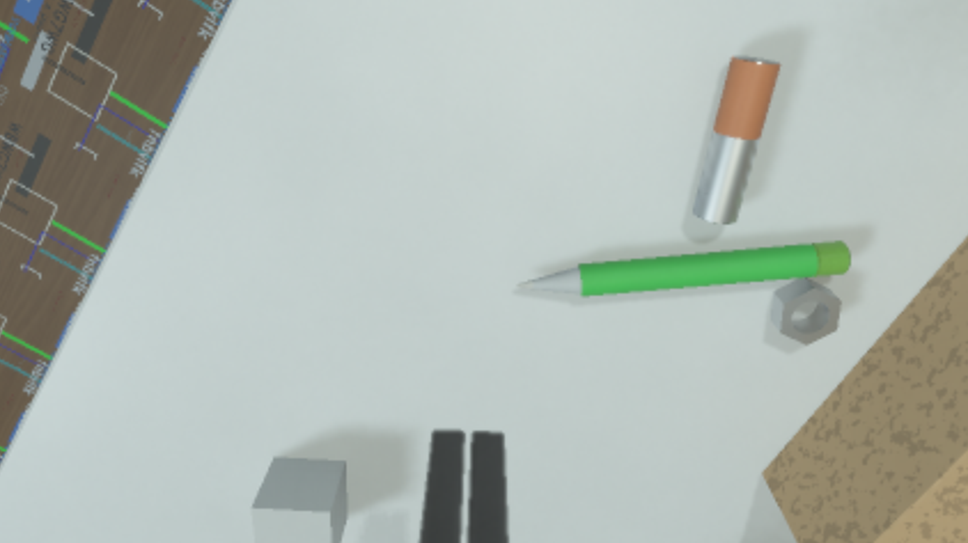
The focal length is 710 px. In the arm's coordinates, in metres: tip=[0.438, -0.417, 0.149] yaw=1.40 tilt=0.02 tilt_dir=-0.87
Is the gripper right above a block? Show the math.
Block: at (301, 514)
Where the gripper would land: (480, 244)
Offset right in the picture ≈ -0.062 m
Offset up in the picture ≈ -0.098 m
Picture right, in the arm's axes = (cos(yaw), sin(yaw)) = (cos(1.40), sin(1.40)) = (0.170, 0.985)
Picture up, in the arm's axes = (-sin(yaw), cos(yaw)) = (-0.985, 0.170)
Move = offset right × picture right + offset up × picture up = -0.062 × (0.170, 0.985) + (-0.098) × (-0.985, 0.170) = (0.086, -0.078) m
New position = tip + move = (0.438, -0.417) + (0.086, -0.078) = (0.524, -0.495) m
Distance to move = √(0.086² + (-0.078)²) = 0.116 m
Lined up (within 0.02 m)? 0.116 ≥ 0.02, so no
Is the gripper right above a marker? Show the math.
Marker: at (698, 269)
Where the gripper would land: (480, 244)
Offset right in the picture ≈ 0.072 m
Offset up in the picture ≈ -0.001 m
Picture right, in the arm's axes = (cos(yaw), sin(yaw)) = (cos(1.40), sin(1.40)) = (0.170, 0.985)
Picture up, in the arm's axes = (-sin(yaw), cos(yaw)) = (-0.985, 0.170)
Move = offset right × picture right + offset up × picture up = 0.072 × (0.170, 0.985) + (-0.001) × (-0.985, 0.170) = (0.013, 0.071) m
New position = tip + move = (0.438, -0.417) + (0.013, 0.071) = (0.451, -0.346) m
Distance to move = √(0.013² + 0.071²) = 0.072 m
Lined up (within 0.02 m)? 0.072 ≥ 0.02, so no
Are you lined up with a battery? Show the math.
Battery: at (735, 138)
Where the gripper would land: (480, 244)
Offset right in the picture ≈ 0.076 m
Offset up in the picture ≈ 0.044 m
Picture right, in the arm's axes = (cos(yaw), sin(yaw)) = (cos(1.40), sin(1.40)) = (0.170, 0.985)
Picture up, in the arm's axes = (-sin(yaw), cos(yaw)) = (-0.985, 0.170)
Move = offset right × picture right + offset up × picture up = 0.076 × (0.170, 0.985) + 0.044 × (-0.985, 0.170) = (-0.030, 0.082) m
New position = tip + move = (0.438, -0.417) + (-0.030, 0.082) = (0.408, -0.335) m
Distance to move = √((-0.030)² + 0.082²) = 0.087 m
Lined up (within 0.02 m)? 0.087 ≥ 0.02, so no
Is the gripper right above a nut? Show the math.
Nut: at (815, 319)
Where the gripper would land: (480, 244)
Offset right in the picture ≈ 0.118 m
Offset up in the picture ≈ -0.021 m
Picture right, in the arm's axes = (cos(yaw), sin(yaw)) = (cos(1.40), sin(1.40)) = (0.170, 0.985)
Picture up, in the arm's axes = (-sin(yaw), cos(yaw)) = (-0.985, 0.170)
Move = offset right × picture right + offset up × picture up = 0.118 × (0.170, 0.985) + (-0.021) × (-0.985, 0.170) = (0.041, 0.113) m
New position = tip + move = (0.438, -0.417) + (0.041, 0.113) = (0.479, -0.304) m
Distance to move = √(0.041² + 0.113²) = 0.120 m
Lined up (within 0.02 m)? 0.120 ≥ 0.02, so no
